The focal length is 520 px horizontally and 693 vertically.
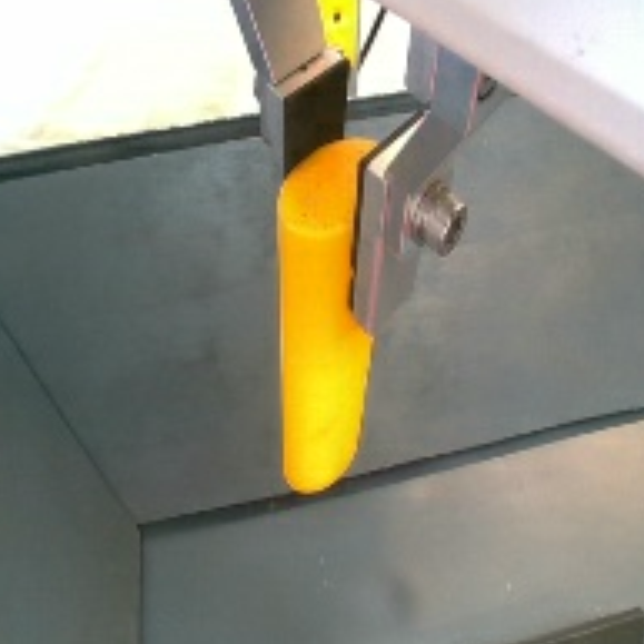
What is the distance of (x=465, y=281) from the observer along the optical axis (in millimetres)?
405

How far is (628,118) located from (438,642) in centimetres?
33.9

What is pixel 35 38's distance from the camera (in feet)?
1.363

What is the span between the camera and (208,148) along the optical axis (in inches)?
14.69

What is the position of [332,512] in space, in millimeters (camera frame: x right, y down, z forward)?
(8, 109, 394)

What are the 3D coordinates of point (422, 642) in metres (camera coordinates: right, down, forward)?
(0.068, 0.164, 0.348)

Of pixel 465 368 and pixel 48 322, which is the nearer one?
pixel 48 322

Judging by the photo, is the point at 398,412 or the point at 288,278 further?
the point at 398,412

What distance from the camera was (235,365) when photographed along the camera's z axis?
0.381m

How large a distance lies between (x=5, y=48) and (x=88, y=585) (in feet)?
1.042

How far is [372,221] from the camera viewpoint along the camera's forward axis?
0.118m

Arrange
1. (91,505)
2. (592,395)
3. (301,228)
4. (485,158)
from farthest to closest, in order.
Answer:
(592,395)
(485,158)
(91,505)
(301,228)

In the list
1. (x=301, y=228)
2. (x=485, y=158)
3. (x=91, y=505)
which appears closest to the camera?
(x=301, y=228)

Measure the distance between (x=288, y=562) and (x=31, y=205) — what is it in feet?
0.855

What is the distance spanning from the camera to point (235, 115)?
15.26 inches

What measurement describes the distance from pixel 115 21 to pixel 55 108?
0.082 metres

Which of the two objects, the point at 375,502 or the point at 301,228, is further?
the point at 375,502

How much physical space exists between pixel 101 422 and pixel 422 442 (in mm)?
240

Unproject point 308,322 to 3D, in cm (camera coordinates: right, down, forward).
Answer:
(-0.4, 0.0, 14.7)

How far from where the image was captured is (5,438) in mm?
321

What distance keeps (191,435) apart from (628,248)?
35.5 centimetres

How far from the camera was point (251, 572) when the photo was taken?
370mm

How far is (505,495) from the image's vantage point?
40.3 cm
